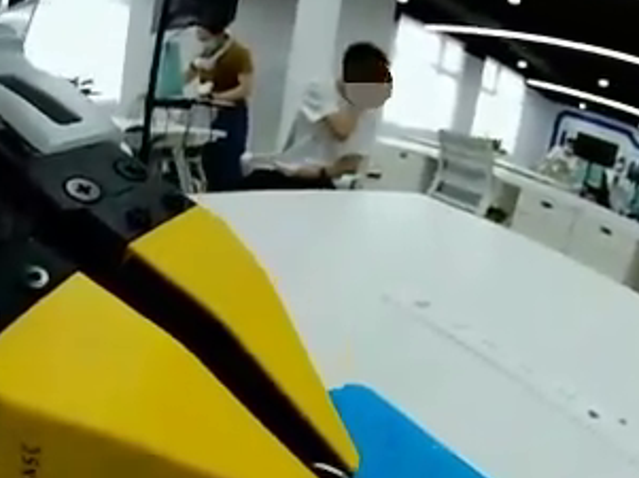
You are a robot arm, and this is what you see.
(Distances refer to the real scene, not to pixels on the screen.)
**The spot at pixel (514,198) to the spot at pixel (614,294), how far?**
My estimate is 7 feet.

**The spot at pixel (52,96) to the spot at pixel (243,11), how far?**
My estimate is 15 feet.

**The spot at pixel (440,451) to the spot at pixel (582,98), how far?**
My estimate is 21 feet.

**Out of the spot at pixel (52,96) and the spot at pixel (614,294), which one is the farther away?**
Farther: the spot at pixel (614,294)

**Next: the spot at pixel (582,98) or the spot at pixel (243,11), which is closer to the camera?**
The spot at pixel (243,11), by the look of it.

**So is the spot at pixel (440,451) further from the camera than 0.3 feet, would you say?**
Yes

